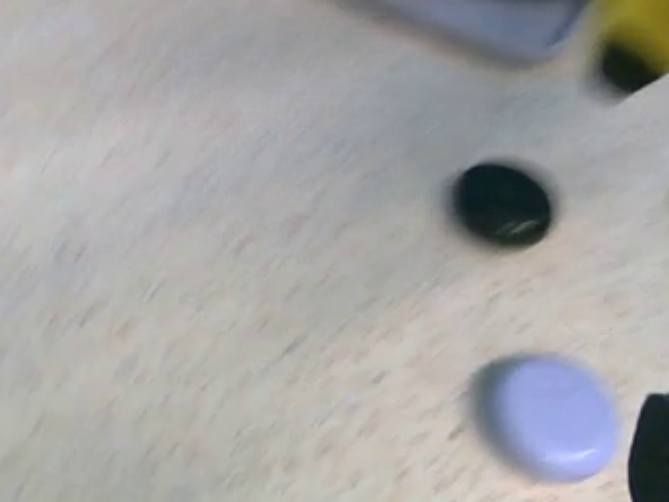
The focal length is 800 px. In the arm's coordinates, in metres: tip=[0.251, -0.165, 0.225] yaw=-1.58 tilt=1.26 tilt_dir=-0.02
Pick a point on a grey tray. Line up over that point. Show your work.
Grey tray: at (515, 29)
Going straight down, the gripper lands: below the image
Offset right in the image ≈ 0.171 m
Offset up in the image ≈ 0.360 m
Image right, in the arm's axes = (cos(yaw), sin(yaw)) = (cos(-1.58), sin(-1.58)) = (-0.009, -1.000)
Image up, in the arm's axes = (-sin(yaw), cos(yaw)) = (1.000, -0.009)
Move = offset right * image right + offset up * image up = 0.171 * (-0.009, -1.000) + 0.360 * (1.000, -0.009) = (0.358, -0.174) m
New position = tip + move = (0.251, -0.165) + (0.358, -0.174) = (0.609, -0.339) m
Distance to move = sqrt(0.358^2 + (-0.174)^2) = 0.398 m
Lined up before moving (within 0.02 m)? 0.398 >= 0.02, so no
